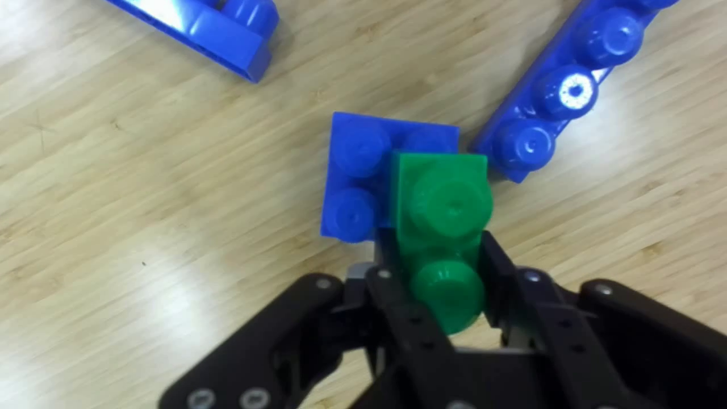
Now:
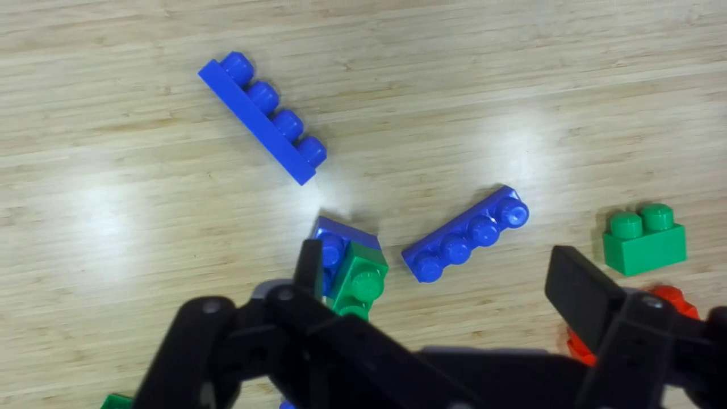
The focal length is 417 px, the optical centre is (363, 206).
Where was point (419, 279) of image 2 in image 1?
[517, 177]
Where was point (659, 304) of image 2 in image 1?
on the gripper
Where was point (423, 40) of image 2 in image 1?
out of view
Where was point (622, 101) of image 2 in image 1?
out of view
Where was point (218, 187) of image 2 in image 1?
[137, 140]
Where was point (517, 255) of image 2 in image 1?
[678, 82]
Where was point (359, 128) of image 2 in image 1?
out of view
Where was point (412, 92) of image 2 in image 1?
out of view
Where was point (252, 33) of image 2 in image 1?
out of view
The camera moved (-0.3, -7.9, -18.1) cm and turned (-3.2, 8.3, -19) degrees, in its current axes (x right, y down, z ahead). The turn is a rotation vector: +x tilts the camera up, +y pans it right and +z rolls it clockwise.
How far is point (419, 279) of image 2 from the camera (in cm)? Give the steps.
Same point in image 1: (517, 177)
Lens distortion: small
With the camera's turn undone = (517, 177) rotated by (3.2, -8.3, 19) degrees = (457, 196)
Disparity in y = 196 - 279 = -83 px
Pixels from centre = 196 - 206 = -10 px
Depth = (focal length · move down - pixels from centre · move ahead) / disparity = (417 · (-7.9) - (-10) · (-18.1)) / (-83) = (-3294.3 - 181) / (-83) = -3475.3 / (-83) = 41.9 cm
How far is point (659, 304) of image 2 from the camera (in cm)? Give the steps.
Same point in image 1: it moves with the camera, so can't triangulate
Estimated depth ≈ 11.5 cm
